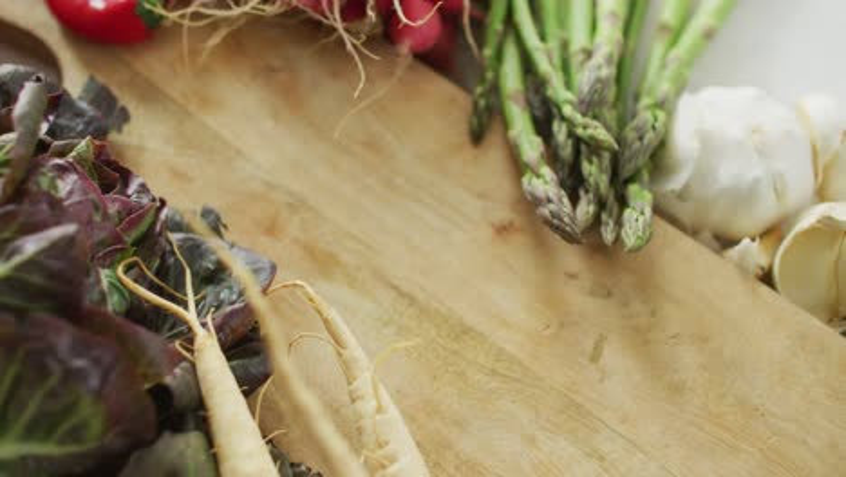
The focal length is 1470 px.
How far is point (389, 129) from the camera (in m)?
0.570
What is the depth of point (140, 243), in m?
0.479
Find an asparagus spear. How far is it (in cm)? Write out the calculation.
Position in the image: (532, 147)
Opposite edges: (507, 33), (564, 239)
Apparent span = √((564 - 507)² + (239 - 33)²) = 214 px
Real span ≈ 8.0 cm
Distance from the camera = focal length · real span / apparent span = 1470 · 8.0 / 214 = 55.0 cm
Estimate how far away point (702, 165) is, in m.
0.555
